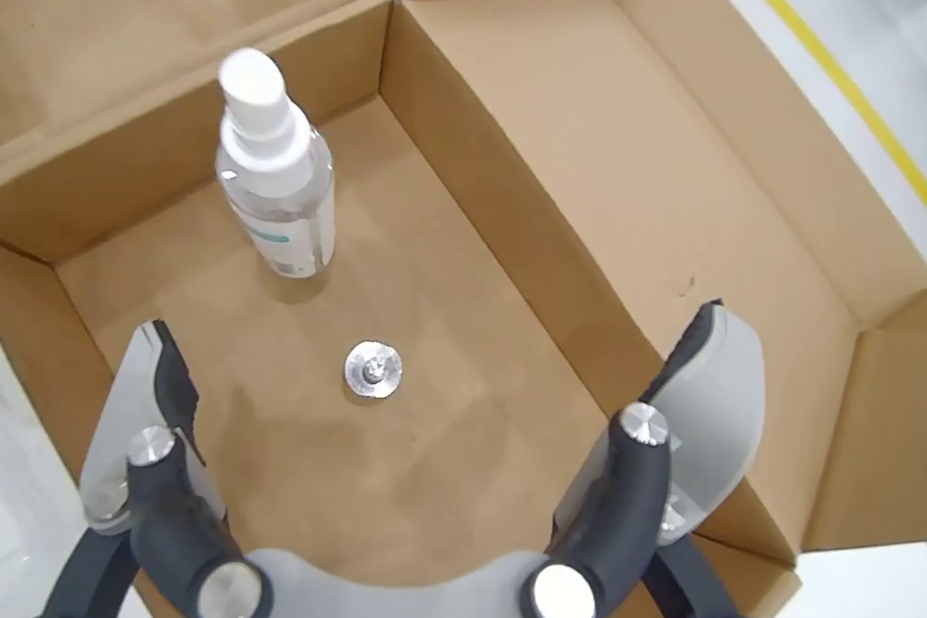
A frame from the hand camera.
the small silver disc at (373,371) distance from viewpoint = 23 cm
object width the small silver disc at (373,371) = 3 cm
